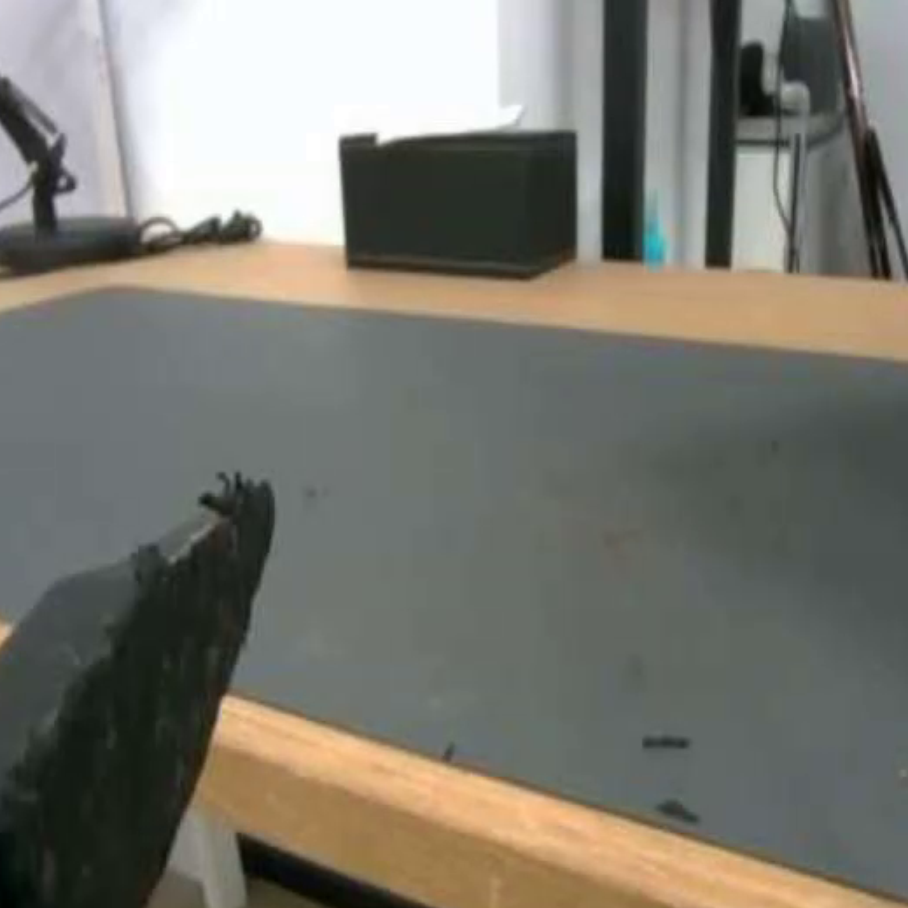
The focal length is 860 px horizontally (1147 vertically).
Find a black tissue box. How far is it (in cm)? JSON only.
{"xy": [438, 202], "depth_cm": 78.8}
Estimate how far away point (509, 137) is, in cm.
76.3
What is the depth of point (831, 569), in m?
0.33
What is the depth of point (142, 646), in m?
0.10
